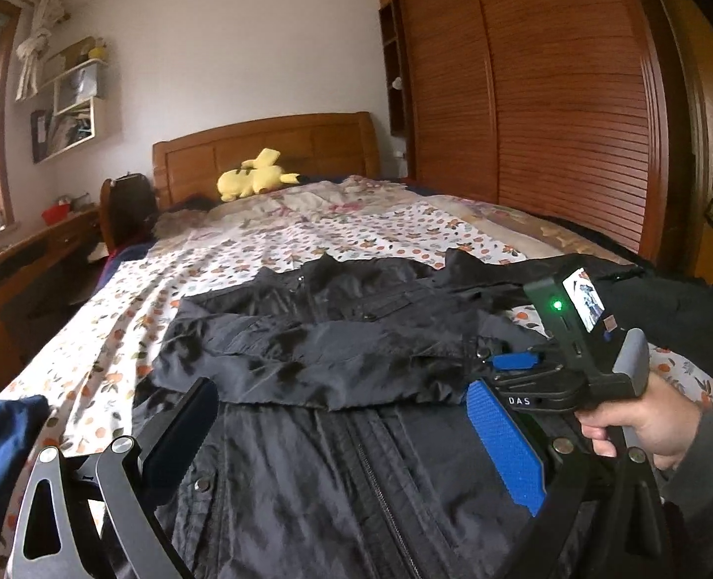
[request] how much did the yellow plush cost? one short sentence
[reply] I can't tell its price from the photo.
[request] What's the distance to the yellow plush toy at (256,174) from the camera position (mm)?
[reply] 1623
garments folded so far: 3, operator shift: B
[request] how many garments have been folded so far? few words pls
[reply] 3 garments
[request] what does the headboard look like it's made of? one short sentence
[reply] It looks like it's made of wood.
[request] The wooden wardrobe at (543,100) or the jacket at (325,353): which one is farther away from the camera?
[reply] wooden wardrobe
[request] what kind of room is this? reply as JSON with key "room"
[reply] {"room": "bedroom"}
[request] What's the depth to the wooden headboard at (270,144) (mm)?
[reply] 1756
